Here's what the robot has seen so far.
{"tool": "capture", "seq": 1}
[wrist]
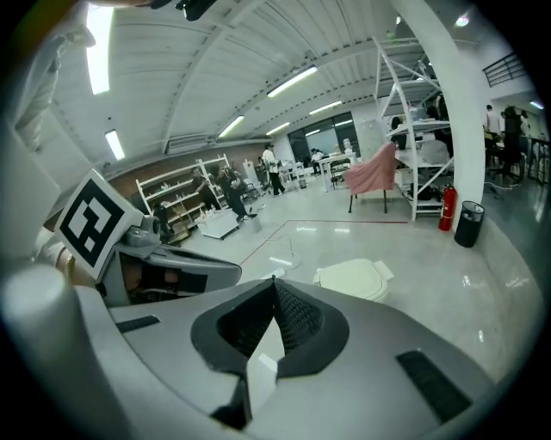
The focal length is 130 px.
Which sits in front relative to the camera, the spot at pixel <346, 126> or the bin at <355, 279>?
bin at <355, 279>

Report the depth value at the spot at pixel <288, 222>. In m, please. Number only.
2.02

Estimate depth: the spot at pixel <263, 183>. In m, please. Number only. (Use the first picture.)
4.97

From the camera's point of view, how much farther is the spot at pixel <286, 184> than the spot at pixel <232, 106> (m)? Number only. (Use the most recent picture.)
1.93

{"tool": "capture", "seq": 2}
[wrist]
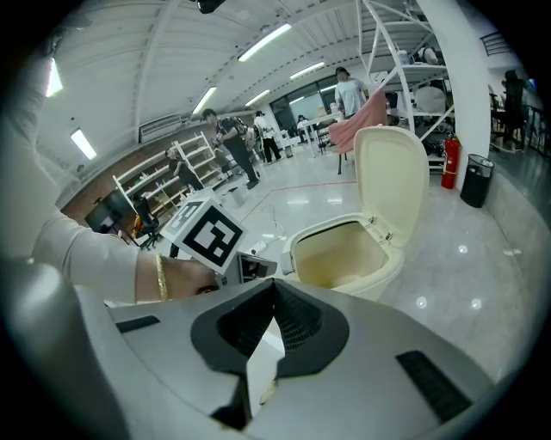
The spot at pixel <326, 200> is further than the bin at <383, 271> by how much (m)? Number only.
0.94

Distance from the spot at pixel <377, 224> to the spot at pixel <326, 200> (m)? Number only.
0.90

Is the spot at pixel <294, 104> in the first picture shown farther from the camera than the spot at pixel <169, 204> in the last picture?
Yes

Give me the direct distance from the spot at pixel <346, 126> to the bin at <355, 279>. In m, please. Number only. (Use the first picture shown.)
6.17

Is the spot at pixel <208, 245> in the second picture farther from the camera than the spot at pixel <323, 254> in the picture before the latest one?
No

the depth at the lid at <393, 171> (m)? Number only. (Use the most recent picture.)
0.18

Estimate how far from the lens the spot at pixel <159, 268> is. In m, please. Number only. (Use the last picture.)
0.11

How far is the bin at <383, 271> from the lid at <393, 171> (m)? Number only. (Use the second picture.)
0.19

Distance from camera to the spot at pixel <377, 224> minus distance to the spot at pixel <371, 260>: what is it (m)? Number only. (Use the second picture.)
-0.10

